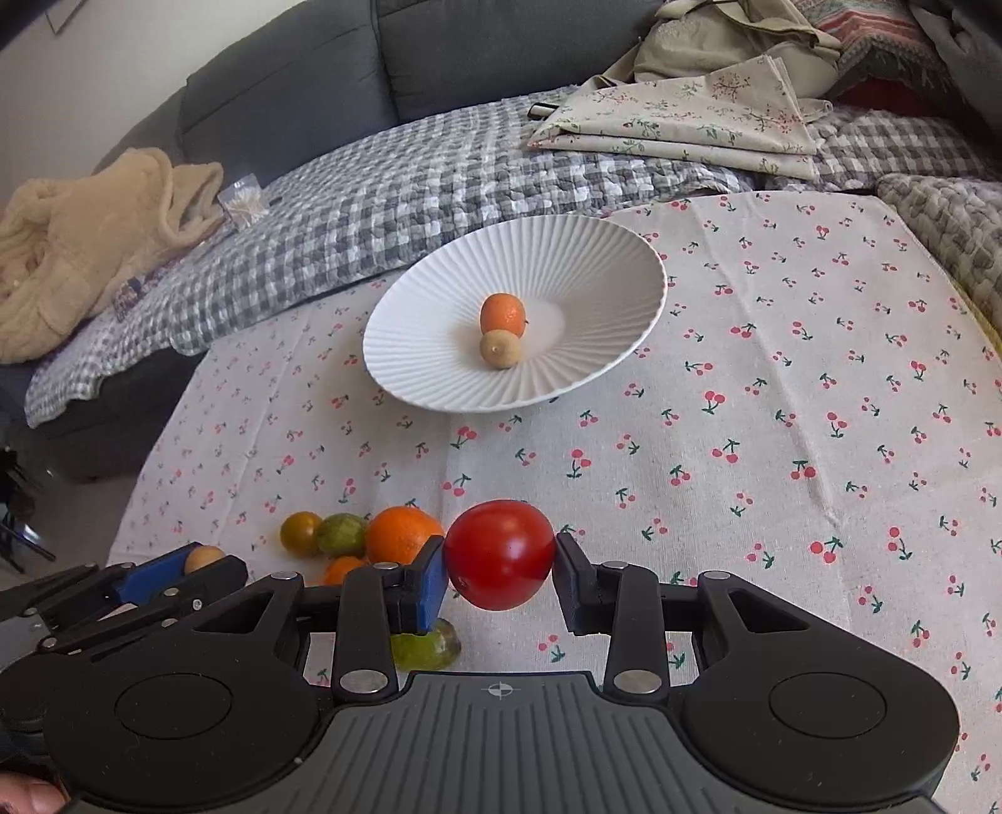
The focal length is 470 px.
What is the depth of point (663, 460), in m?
0.24
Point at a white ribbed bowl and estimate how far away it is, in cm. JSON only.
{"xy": [439, 351], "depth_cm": 32.9}
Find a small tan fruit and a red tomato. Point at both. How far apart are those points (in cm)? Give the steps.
Small tan fruit: pixel (498, 349), depth: about 29.4 cm
Red tomato: pixel (500, 555), depth: about 12.2 cm
Offset in the image plane: about 8.6 cm
Depth offset = 29.4 - 12.2 = 17.2 cm
Distance = sqrt(offset in the image plane^2 + depth offset^2) = sqrt(8.6^2 + 17.2^2) = 19.2 cm
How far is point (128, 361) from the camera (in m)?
0.60
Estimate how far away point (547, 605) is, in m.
0.21
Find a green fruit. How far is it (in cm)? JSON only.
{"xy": [426, 649], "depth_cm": 19.8}
